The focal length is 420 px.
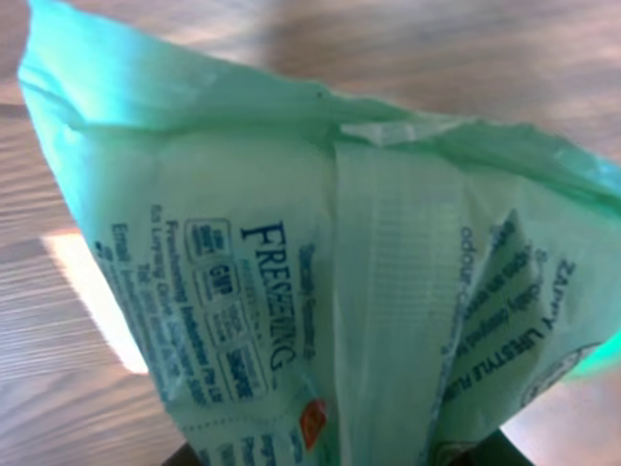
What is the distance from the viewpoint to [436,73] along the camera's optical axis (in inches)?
6.71

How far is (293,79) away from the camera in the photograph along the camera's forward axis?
17.5 cm

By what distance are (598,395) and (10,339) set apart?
36.4cm

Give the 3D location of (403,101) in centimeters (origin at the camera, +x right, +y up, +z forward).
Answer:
(4.0, 5.6, 17.7)

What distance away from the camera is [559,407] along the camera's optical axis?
0.858 feet

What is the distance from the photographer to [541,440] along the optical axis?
278 mm

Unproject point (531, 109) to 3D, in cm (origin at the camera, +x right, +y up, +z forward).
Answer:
(9.5, 5.3, 17.4)

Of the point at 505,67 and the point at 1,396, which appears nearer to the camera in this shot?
the point at 505,67

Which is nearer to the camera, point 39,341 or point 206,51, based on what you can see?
point 206,51

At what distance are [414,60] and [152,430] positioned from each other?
286mm

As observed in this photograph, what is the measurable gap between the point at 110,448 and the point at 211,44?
0.942 ft

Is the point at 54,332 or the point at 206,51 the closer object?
the point at 206,51

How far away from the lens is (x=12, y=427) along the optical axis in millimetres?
302

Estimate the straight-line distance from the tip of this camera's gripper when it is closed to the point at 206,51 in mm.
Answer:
141

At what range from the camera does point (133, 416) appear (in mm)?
289

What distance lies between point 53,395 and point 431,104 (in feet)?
0.957

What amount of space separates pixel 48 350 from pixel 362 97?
0.781ft

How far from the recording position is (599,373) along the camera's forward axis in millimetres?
245

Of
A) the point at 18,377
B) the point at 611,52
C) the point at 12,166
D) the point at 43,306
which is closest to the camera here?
the point at 611,52

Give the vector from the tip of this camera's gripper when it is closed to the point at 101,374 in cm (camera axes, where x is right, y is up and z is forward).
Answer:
(-13.6, -5.5, 17.6)

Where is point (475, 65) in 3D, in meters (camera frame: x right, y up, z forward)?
(0.068, 0.069, 0.168)

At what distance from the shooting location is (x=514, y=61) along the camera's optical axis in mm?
166

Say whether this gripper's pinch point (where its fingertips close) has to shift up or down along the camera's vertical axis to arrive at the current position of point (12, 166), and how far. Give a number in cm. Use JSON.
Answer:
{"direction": "up", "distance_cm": 6.5}

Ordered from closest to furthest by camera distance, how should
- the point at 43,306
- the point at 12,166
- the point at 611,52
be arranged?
the point at 611,52 → the point at 12,166 → the point at 43,306

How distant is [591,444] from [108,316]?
1.077 ft

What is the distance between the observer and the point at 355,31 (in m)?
0.165

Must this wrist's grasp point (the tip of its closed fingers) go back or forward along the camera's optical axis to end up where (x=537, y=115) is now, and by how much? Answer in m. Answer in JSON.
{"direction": "forward", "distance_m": 0.080}
